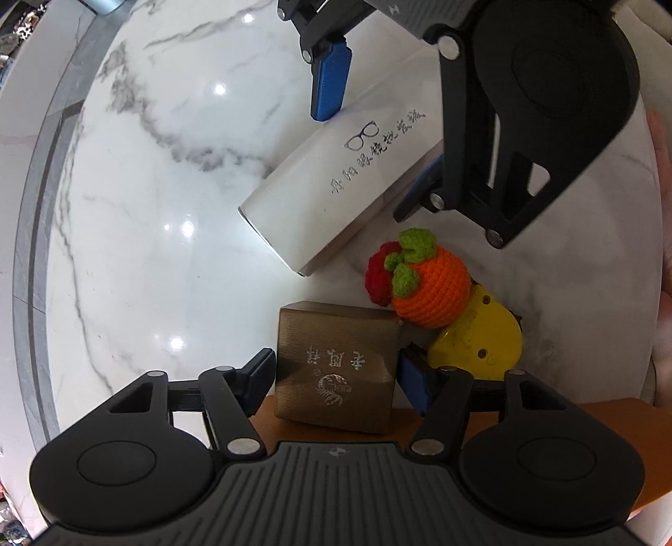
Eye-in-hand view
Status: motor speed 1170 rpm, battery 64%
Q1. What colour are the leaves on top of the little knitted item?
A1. Green

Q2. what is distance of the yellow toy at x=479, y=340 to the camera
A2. Roughly 0.15 m

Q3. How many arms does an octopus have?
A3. An octopus has eight arms.

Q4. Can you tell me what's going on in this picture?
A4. A black gripper holds a small brown box over a marble-patterned surface, with a white box, a crocheted ornament, a yellow object and part of a second gripper nearby.

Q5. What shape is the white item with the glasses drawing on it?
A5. It is a long, narrow rectangular box.

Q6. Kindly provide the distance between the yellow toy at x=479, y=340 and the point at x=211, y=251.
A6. Roughly 0.17 m

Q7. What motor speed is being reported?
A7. The motor speed is 1170 rpm.

